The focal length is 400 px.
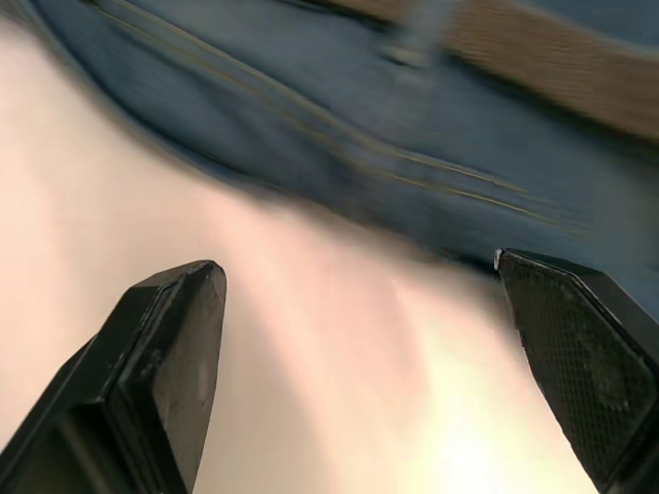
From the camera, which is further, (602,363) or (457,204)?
(457,204)

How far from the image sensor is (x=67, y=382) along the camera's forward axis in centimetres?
5.6

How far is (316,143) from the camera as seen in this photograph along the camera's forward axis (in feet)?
0.424

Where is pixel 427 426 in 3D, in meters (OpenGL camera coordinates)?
(0.035, -0.064, -0.138)

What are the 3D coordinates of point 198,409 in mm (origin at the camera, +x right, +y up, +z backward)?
(-23, -31, -73)

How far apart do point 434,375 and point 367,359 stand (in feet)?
0.079

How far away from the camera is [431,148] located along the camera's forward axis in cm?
12.5

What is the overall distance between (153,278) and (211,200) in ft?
0.232

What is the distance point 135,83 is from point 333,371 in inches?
4.83

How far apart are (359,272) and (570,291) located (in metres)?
0.083

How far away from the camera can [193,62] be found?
0.445 feet

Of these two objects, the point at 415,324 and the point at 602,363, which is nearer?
the point at 602,363

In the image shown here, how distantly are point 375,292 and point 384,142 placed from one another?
5.4cm

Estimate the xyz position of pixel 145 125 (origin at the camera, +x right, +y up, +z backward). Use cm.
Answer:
(-6.6, 4.2, -14.6)

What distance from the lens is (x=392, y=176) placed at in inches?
4.87

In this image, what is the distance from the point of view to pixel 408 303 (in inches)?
5.74

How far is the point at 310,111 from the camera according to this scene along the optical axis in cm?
12.8

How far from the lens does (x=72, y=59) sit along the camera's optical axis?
14.3 cm

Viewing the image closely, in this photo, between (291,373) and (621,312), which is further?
(291,373)

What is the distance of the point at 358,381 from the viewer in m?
0.142
